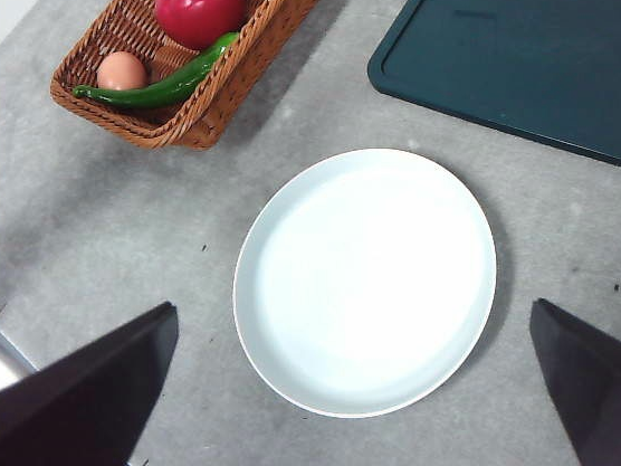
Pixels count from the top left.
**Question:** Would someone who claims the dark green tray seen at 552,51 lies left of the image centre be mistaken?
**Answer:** yes

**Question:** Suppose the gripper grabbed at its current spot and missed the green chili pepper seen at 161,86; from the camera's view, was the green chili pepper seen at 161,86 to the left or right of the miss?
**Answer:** left

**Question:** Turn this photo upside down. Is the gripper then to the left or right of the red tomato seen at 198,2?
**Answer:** left

